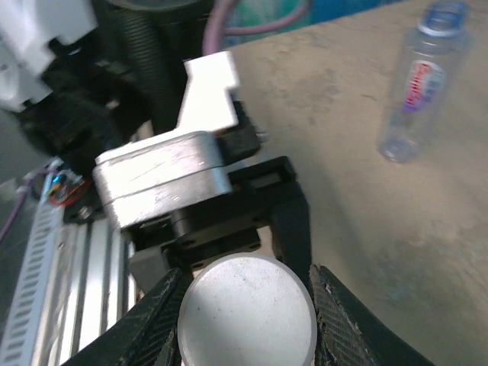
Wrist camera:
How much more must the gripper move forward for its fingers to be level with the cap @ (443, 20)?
21.8 centimeters or so.
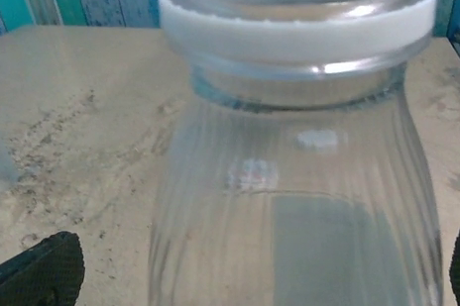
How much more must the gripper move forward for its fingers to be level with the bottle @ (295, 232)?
10.9 centimeters or so.
